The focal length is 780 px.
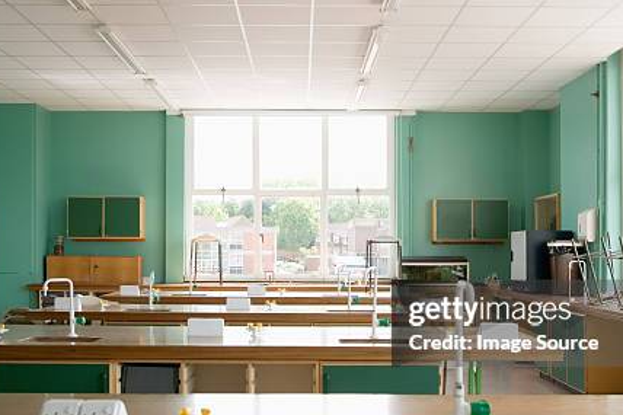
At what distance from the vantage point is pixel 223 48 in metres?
8.05

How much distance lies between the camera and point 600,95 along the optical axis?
847 cm

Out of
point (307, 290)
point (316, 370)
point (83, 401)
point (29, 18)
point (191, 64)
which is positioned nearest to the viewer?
point (83, 401)

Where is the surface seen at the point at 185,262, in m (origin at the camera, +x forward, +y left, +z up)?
(11.62, 1.88, -0.83)

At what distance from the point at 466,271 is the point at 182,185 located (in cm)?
441

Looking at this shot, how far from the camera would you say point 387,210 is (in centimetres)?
1189

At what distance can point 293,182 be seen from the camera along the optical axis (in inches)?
472

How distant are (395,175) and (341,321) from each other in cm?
571

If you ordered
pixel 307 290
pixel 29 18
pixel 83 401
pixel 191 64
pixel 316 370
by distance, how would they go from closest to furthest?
pixel 83 401, pixel 316 370, pixel 29 18, pixel 191 64, pixel 307 290

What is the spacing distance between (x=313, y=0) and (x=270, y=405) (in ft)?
14.6

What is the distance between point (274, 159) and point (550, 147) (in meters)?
4.10

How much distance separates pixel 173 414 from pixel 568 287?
6697mm

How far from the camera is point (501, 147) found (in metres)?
11.7

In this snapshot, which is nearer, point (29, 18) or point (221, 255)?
point (29, 18)

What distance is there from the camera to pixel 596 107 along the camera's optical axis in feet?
28.7

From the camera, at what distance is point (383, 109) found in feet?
38.2

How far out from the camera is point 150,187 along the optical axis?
1169 centimetres

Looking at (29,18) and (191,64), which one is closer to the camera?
(29,18)

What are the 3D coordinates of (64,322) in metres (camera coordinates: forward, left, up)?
(6.45, 2.05, -0.95)

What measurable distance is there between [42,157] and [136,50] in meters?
4.04

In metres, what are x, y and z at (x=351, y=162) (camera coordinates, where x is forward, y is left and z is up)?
(11.96, -0.61, 0.69)

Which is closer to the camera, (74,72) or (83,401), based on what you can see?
(83,401)

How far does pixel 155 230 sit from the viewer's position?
1167 cm
